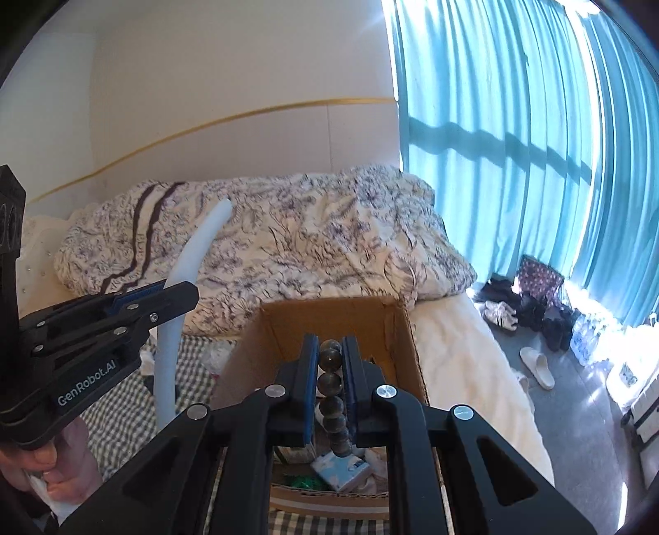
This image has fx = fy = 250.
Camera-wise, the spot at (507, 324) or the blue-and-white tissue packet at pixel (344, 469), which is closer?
The blue-and-white tissue packet at pixel (344, 469).
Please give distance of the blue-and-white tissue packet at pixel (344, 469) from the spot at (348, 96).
128.2 centimetres.
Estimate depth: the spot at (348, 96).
95.7 centimetres.
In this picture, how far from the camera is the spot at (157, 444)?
4.7 centimetres.
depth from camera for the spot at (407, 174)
78.7 centimetres.
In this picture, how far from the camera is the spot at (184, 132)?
105.2 centimetres.
